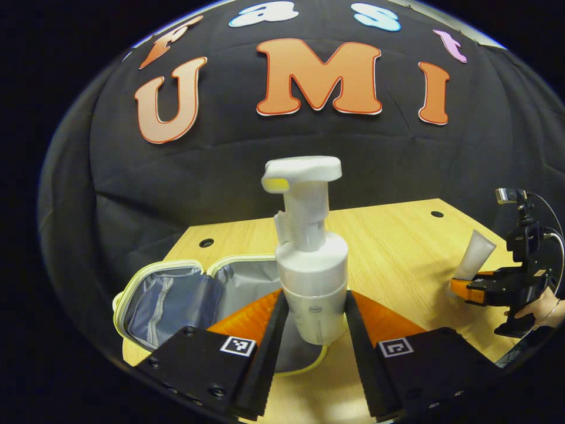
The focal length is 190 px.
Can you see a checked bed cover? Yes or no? No.
How far is the pump bottle from me, looking through this camera? No need to be exact. Answer null if you can't see it. 4 inches.
